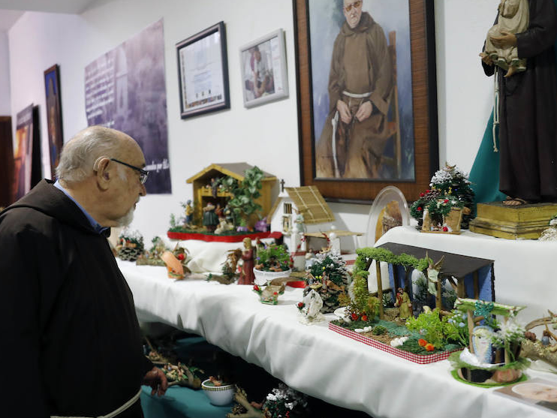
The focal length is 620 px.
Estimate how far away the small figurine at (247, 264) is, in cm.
252.3
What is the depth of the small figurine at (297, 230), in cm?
265.6
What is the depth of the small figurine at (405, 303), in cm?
180.4
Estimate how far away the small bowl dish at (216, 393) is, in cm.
247.7
